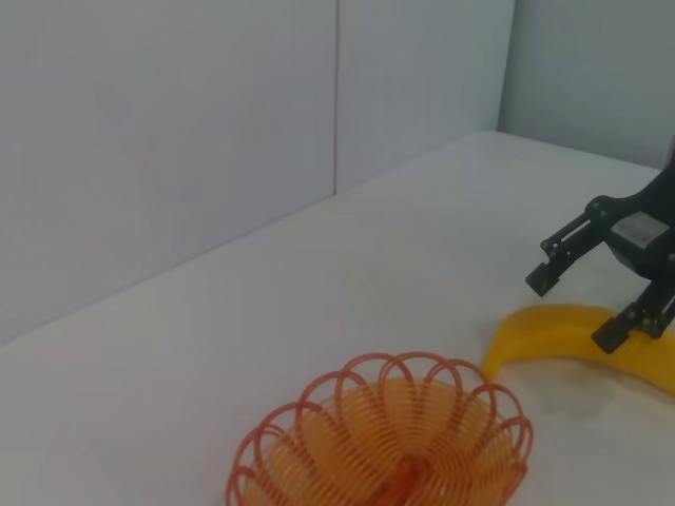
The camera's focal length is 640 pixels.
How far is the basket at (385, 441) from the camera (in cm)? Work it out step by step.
True size ≈ 14.6 cm
Opposite edges: (255, 429), (532, 429)
Size in pixels = 532 − 255 = 277 px
Distance = focal length × true size ÷ size in pixels = 640 × 14.6 ÷ 277 = 33.7 cm
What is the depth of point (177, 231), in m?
0.575
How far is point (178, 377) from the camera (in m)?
0.454
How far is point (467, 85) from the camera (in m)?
0.877
